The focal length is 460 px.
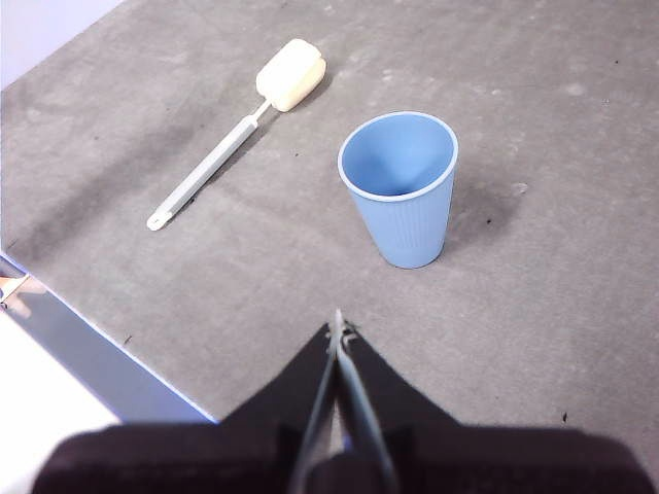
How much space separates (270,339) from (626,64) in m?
0.429

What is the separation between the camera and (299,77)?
51.5cm

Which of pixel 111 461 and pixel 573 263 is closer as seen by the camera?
pixel 111 461

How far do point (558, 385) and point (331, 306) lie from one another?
0.174 meters

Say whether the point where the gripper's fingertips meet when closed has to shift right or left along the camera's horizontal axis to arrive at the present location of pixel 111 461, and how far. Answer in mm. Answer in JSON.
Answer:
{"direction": "left", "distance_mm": 25}

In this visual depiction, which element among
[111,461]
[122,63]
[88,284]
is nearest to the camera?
[111,461]

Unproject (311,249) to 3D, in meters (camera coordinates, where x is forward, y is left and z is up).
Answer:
(0.418, 0.024, -0.004)

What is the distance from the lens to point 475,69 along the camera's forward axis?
0.503 metres

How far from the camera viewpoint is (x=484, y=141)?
1.451ft

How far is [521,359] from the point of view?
0.324m

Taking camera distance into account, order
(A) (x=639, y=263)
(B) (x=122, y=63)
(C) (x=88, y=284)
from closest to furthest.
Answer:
(A) (x=639, y=263) < (C) (x=88, y=284) < (B) (x=122, y=63)

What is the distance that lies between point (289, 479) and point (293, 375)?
0.031m

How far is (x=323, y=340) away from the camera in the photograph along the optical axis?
0.379 feet

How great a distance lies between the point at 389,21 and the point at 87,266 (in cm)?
45.7

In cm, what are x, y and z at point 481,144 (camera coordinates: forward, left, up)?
(44.0, -13.6, 9.6)

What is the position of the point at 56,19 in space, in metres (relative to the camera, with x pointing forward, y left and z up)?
(0.736, 0.447, 0.360)

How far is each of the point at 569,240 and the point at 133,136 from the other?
496 millimetres

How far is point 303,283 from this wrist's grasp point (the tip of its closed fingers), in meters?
0.268

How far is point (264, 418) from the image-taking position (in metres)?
0.081

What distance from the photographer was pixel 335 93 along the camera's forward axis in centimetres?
53.5

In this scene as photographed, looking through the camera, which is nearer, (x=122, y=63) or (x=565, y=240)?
(x=565, y=240)

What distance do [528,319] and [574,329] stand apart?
0.030 metres

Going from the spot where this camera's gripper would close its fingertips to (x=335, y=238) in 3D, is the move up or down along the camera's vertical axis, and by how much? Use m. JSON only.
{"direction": "up", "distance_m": 0.033}

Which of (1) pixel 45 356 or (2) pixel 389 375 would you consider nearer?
(2) pixel 389 375

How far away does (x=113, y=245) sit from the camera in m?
0.474

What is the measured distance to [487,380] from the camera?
0.322 meters

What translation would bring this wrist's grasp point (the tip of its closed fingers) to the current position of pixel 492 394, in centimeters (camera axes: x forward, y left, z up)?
(18.2, -10.5, -7.5)
